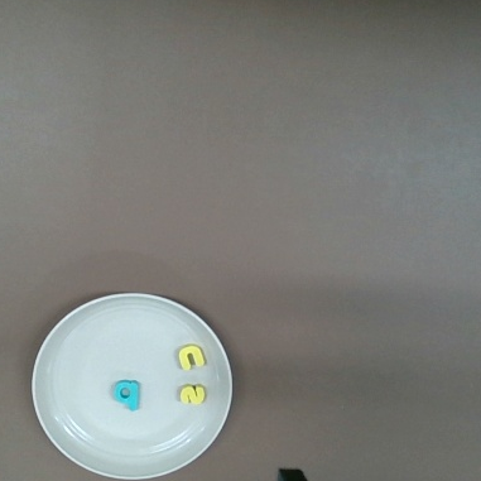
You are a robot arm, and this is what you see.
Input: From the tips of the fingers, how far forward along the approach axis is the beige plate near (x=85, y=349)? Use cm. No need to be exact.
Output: 33 cm
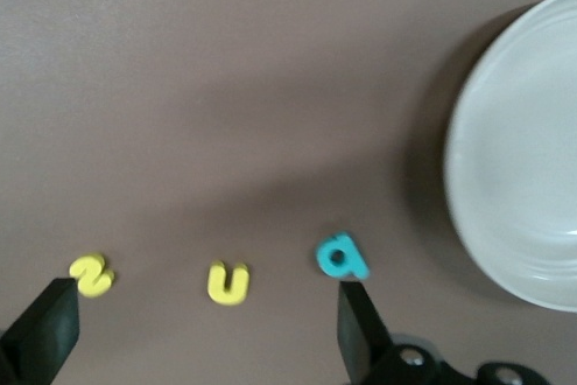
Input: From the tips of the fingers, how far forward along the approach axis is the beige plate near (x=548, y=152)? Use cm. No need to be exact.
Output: 11 cm
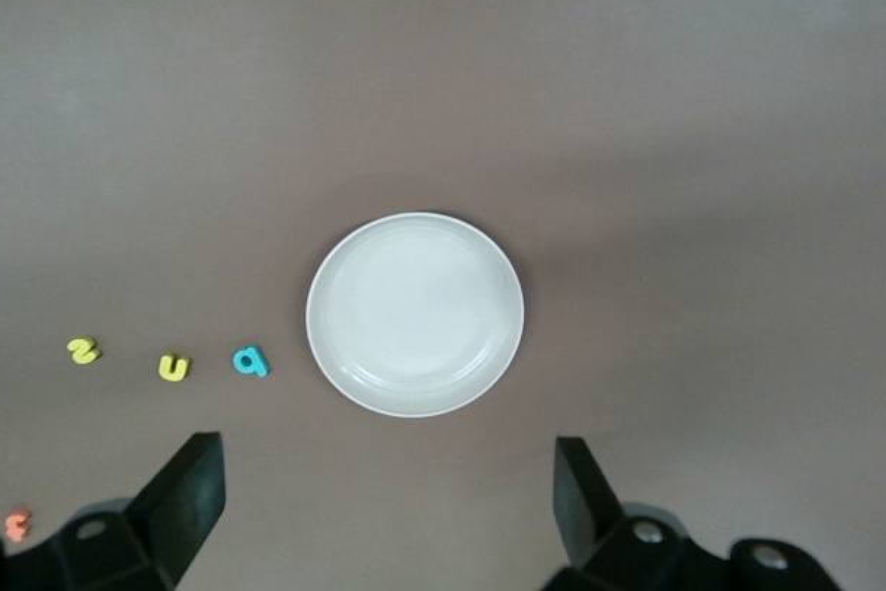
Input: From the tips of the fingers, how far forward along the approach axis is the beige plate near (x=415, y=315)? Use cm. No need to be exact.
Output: 37 cm
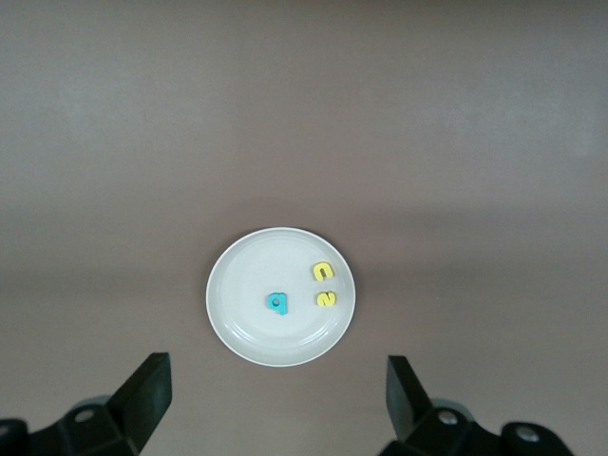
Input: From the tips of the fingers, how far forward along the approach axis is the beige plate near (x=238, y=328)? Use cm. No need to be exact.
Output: 34 cm
